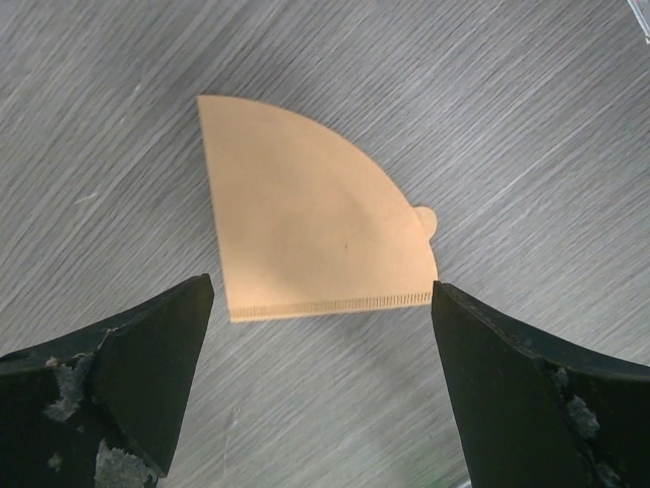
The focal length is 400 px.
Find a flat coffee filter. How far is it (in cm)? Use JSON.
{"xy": [306, 234], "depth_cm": 20.4}
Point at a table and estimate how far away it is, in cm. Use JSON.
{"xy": [528, 92], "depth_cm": 18.4}
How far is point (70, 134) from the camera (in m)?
0.183
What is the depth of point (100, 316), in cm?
21.7
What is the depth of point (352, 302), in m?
0.219
